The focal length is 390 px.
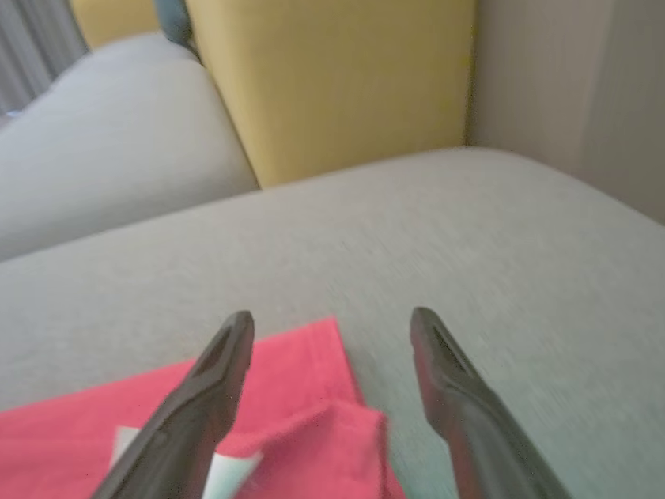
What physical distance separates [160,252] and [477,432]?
0.307m

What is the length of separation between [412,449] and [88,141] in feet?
2.344

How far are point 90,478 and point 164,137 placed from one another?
618 millimetres

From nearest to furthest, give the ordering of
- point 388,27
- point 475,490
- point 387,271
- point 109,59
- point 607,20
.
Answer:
point 475,490 < point 387,271 < point 607,20 < point 388,27 < point 109,59

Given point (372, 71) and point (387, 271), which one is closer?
point (387, 271)

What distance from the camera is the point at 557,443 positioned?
0.165m

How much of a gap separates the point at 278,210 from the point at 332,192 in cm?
5.9

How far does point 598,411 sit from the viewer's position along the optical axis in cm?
17.5

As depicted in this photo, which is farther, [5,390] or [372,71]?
[372,71]

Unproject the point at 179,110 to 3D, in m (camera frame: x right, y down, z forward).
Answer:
(-0.308, -0.278, 0.806)

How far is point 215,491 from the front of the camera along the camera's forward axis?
13.3 centimetres

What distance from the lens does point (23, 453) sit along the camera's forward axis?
0.156m

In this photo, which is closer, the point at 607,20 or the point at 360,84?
the point at 607,20

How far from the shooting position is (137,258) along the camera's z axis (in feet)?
1.052

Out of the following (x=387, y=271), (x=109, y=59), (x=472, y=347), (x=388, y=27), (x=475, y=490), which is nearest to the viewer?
(x=475, y=490)

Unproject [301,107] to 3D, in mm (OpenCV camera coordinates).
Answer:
(-38, -173, 499)

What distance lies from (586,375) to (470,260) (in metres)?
0.103

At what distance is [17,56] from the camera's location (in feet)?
9.628

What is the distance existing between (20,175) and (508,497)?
0.750 meters

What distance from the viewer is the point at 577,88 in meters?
0.426

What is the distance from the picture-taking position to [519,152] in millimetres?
529

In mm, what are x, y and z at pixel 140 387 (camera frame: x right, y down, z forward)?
(-101, 72, 195)

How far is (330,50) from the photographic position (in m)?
0.471
